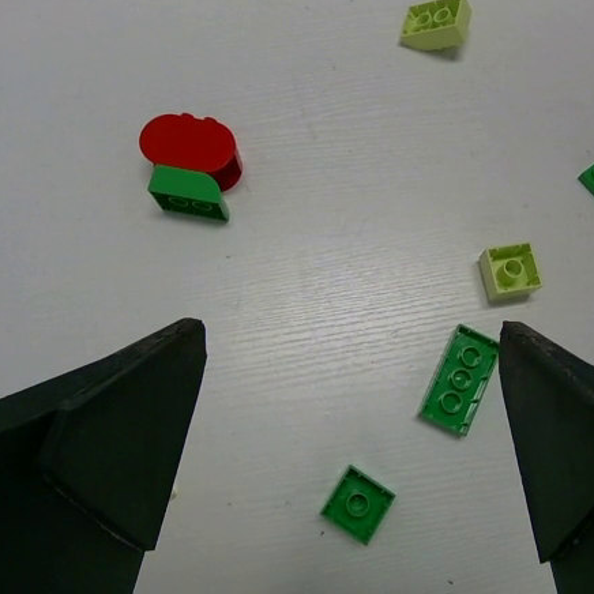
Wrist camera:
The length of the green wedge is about 1.9 inches.
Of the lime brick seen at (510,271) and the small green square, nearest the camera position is the small green square.
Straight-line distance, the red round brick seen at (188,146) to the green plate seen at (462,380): 9.3 inches.
